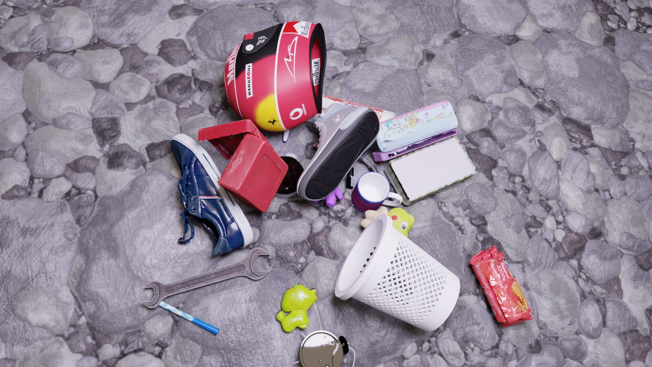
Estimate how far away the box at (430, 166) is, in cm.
114.2
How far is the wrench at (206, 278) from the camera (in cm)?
98.7
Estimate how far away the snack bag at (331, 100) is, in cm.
117.1
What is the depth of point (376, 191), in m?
1.044
